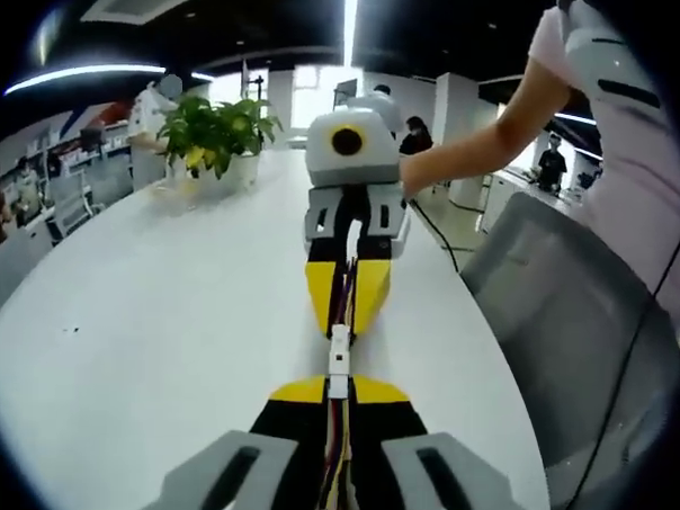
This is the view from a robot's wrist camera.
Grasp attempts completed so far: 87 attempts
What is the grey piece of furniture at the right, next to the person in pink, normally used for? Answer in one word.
Sitting
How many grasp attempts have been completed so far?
87 attempts
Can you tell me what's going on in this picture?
In an office-like room, a person in a pale pink top reaches toward a white, yellow and black gripper device held over a long white table with a leafy plant on it.
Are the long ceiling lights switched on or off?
Switched on
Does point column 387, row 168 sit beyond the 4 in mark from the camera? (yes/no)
yes
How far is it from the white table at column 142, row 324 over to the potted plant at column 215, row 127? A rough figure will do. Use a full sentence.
A string stretched from the white table at column 142, row 324 to the potted plant at column 215, row 127 would measure 21 in.
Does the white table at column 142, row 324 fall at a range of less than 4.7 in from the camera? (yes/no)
no
